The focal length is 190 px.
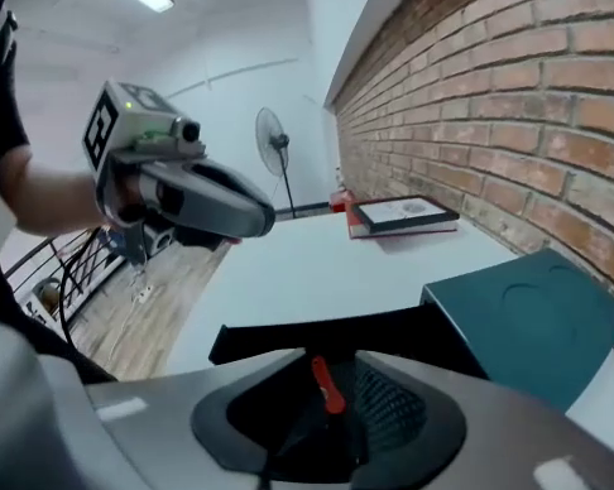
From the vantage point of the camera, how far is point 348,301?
0.26m

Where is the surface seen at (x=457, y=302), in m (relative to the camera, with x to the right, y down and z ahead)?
(0.135, 0.051, 0.133)

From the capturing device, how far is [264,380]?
0.07 m

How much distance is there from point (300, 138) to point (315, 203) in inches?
38.11

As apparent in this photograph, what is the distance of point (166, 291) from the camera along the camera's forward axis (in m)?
1.61

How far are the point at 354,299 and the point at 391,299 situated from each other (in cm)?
5.2

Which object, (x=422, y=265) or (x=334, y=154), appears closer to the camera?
(x=422, y=265)

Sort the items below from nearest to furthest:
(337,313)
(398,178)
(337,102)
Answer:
(337,313)
(398,178)
(337,102)

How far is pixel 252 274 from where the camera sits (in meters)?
0.36

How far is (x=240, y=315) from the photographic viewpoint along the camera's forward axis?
26.9cm

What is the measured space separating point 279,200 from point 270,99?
1.43 metres

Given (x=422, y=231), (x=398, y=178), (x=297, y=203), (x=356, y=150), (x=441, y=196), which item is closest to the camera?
(x=422, y=231)

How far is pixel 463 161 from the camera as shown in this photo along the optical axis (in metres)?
0.37

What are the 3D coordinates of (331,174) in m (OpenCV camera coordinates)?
(0.343, -1.024, 2.659)

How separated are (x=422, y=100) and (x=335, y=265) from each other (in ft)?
2.03

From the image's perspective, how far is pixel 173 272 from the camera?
74.52 inches

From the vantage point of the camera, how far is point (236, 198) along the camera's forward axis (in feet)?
0.43

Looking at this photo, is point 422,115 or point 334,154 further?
point 334,154

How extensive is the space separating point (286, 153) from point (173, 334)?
85.63 inches

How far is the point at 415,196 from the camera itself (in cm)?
46.2

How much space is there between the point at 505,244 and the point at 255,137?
2741 millimetres

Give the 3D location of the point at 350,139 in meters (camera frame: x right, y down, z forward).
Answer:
(0.396, -1.019, 1.664)

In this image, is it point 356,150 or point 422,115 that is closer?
point 422,115
